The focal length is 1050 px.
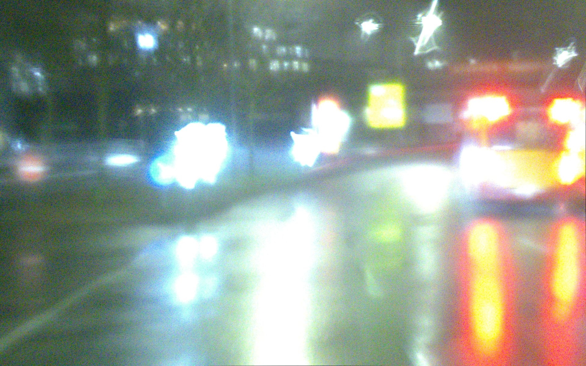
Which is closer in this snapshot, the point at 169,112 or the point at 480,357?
the point at 480,357

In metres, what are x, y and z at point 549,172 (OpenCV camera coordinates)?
(6.94, -0.18, 28.05)

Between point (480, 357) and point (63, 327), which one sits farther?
point (63, 327)

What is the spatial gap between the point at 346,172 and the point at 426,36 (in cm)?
1140

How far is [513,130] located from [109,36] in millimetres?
10964

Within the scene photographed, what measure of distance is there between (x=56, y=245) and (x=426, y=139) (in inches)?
2106

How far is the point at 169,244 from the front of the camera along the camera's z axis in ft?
82.0

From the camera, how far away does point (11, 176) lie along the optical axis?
81.6 feet

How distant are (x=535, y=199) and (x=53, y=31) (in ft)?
43.5

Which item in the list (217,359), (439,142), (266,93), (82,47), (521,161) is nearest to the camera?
(217,359)

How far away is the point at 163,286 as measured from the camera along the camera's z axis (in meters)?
24.9

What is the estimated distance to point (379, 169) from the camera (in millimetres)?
76843

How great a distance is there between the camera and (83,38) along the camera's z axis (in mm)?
25366

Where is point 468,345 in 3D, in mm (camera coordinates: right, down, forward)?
(1445, 1337, 8487)

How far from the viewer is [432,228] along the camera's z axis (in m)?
76.5

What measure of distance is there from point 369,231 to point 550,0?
140 feet

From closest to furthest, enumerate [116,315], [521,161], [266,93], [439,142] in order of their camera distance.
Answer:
[116,315] < [521,161] < [266,93] < [439,142]

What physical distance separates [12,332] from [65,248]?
1650cm

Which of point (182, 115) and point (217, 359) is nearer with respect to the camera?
point (217, 359)

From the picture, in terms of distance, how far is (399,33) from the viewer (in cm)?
7586

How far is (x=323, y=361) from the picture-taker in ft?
25.6

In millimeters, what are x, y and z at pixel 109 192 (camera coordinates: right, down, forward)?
(-4472, 333, 25707)

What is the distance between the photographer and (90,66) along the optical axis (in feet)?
82.2
